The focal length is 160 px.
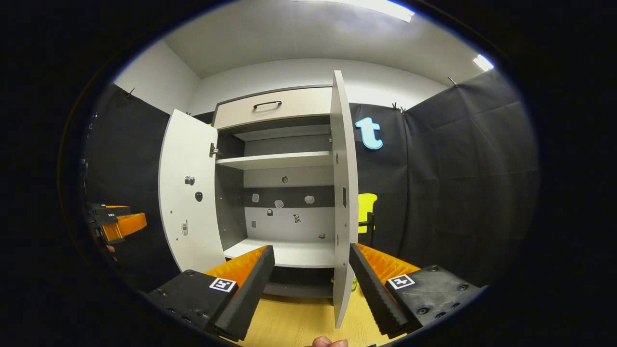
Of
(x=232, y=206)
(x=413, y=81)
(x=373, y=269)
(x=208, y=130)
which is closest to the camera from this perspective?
(x=373, y=269)

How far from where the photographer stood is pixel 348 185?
0.23 metres

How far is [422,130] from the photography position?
749mm

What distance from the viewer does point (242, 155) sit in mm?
717

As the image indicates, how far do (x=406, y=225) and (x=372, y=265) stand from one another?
0.96m

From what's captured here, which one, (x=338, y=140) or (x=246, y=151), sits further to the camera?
(x=246, y=151)

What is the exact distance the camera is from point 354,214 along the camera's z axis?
0.22m

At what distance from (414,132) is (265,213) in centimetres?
106.6

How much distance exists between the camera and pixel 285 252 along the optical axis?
1.840ft

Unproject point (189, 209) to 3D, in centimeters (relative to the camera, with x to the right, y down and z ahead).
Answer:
(-36.5, 11.1, 35.7)

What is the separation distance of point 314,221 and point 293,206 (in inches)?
5.15

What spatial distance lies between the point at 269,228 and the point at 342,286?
55.2cm

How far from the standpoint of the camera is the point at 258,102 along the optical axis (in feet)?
1.59

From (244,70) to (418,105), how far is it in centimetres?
154.4

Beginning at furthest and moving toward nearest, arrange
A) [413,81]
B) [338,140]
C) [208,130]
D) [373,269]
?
[413,81] → [208,130] → [338,140] → [373,269]

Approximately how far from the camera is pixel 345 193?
0.26 metres

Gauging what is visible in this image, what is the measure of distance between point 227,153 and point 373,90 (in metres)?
1.14

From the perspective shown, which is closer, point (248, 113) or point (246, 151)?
point (248, 113)

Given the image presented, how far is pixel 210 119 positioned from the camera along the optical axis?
0.88m

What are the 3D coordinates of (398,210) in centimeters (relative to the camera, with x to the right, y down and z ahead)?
(55.9, 23.6, 83.7)

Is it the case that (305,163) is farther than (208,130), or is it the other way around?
(305,163)

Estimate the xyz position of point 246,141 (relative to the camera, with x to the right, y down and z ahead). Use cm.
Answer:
(-33.0, -20.9, 73.7)

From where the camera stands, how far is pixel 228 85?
3.406 ft
